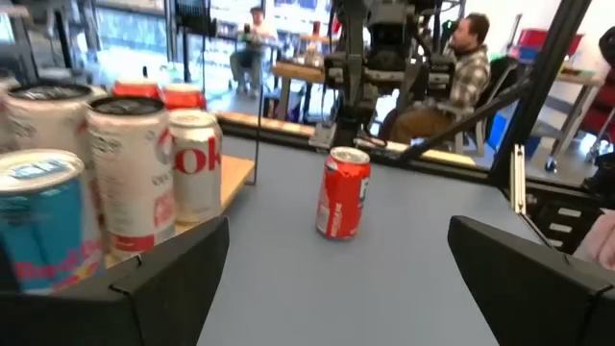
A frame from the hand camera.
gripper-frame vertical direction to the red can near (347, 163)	down
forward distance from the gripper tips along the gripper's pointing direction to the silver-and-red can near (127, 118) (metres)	0.13
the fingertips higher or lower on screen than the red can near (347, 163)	lower
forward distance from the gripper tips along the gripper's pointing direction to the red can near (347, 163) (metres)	0.30
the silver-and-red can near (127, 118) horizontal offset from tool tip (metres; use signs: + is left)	0.14
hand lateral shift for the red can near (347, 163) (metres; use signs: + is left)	-0.04
